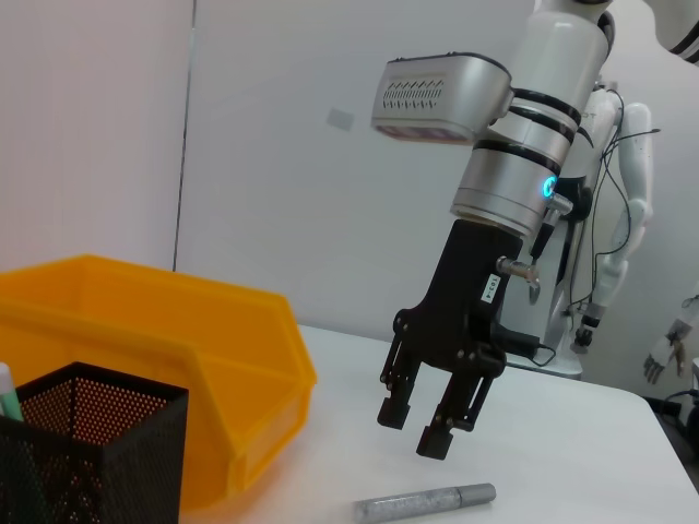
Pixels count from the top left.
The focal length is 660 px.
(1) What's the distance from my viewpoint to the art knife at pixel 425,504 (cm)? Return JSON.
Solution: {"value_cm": 45.8}
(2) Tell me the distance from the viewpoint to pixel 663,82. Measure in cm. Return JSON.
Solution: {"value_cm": 246.9}
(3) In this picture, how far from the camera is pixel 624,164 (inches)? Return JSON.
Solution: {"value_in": 86.4}
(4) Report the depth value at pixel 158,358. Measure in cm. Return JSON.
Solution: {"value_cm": 39.5}
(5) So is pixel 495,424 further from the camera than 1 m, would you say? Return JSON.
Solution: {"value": false}
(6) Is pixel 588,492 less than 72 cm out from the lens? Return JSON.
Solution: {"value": true}
